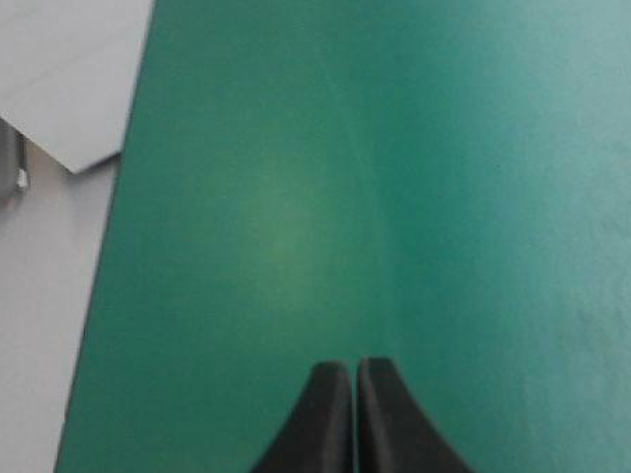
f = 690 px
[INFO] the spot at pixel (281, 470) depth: 8.3 centimeters
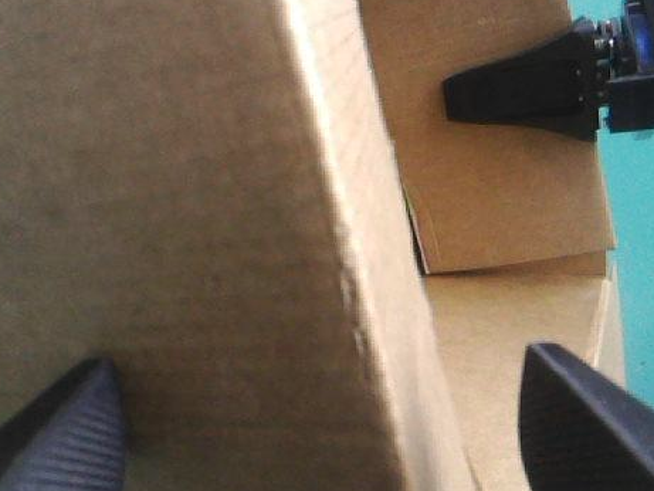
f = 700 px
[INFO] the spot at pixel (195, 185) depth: 9.7 centimeters
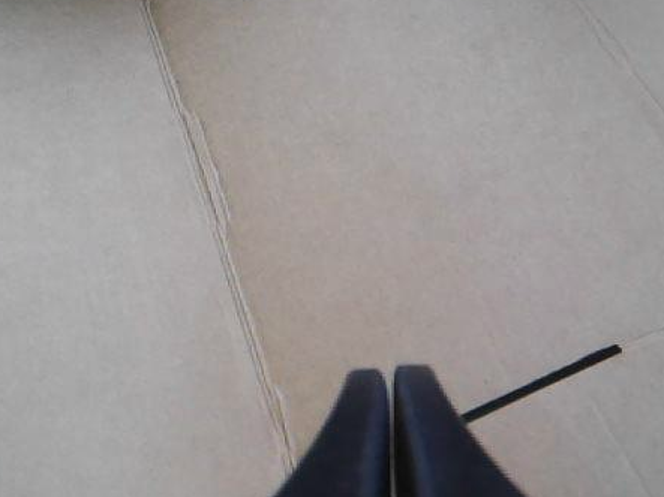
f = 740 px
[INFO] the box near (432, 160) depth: 33.2 centimeters
